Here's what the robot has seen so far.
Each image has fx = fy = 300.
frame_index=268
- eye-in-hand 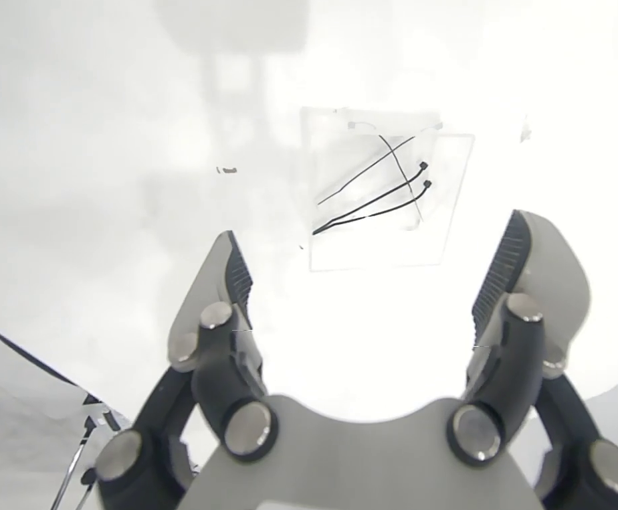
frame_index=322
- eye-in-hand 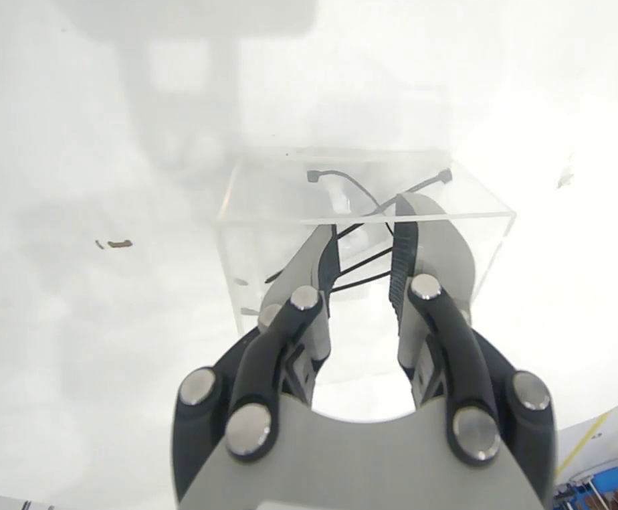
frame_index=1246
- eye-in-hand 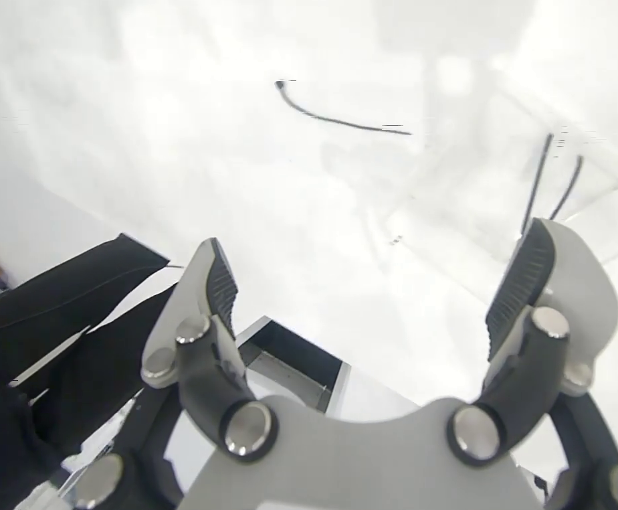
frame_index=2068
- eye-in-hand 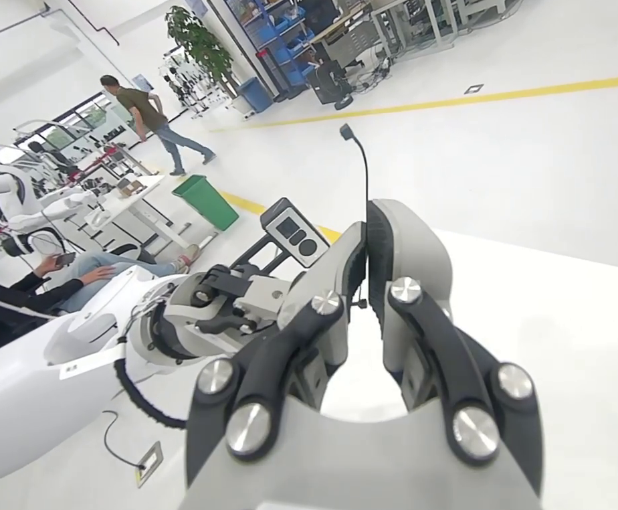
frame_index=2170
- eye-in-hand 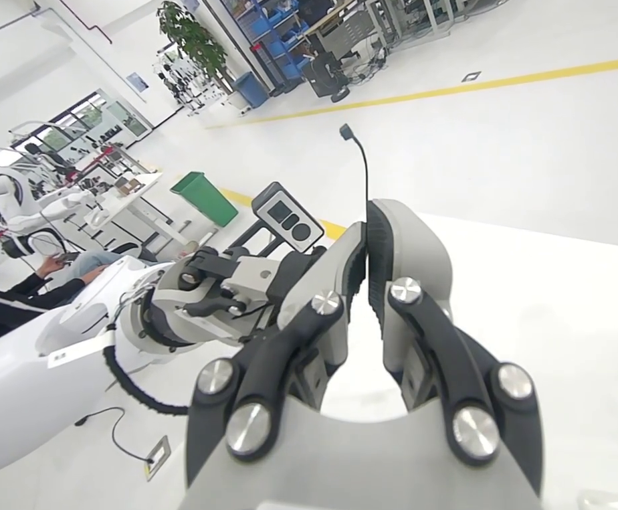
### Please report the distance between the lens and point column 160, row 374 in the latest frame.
approximately 1939 mm

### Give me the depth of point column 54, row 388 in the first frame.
approximately 1463 mm

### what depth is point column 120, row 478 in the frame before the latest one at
approximately 1581 mm

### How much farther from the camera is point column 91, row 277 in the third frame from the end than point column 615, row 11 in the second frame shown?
749 mm

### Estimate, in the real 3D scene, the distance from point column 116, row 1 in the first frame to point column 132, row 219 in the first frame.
approximately 123 mm

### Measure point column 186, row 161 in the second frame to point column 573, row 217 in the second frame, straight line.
approximately 200 mm

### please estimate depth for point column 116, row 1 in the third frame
approximately 209 mm

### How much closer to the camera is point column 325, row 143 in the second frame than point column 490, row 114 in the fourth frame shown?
1598 mm

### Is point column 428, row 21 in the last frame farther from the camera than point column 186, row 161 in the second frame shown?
yes

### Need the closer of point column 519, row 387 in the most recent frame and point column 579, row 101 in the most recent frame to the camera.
point column 519, row 387 in the most recent frame

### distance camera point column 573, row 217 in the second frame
approximately 146 mm

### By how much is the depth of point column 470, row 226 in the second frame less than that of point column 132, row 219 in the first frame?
76 mm

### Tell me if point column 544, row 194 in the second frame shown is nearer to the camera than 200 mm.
yes

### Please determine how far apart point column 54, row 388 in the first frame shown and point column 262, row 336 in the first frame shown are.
approximately 1549 mm

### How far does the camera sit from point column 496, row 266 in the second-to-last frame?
approximately 409 mm

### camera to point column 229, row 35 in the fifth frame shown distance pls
approximately 4293 mm

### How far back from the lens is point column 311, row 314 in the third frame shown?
approximately 344 mm

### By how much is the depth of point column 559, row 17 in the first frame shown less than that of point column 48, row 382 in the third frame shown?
568 mm

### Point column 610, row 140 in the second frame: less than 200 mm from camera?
yes

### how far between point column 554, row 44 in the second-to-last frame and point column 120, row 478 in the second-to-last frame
approximately 3619 mm

